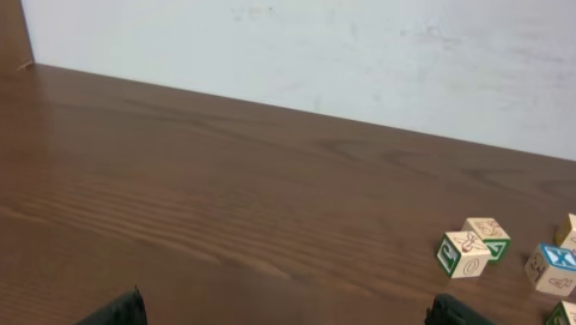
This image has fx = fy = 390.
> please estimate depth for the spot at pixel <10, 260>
30.3 cm
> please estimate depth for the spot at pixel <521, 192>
48.0 cm
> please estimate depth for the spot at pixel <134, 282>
29.9 cm
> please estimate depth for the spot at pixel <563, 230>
39.4 cm
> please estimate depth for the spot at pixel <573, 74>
51.9 cm
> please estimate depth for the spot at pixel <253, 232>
36.5 cm
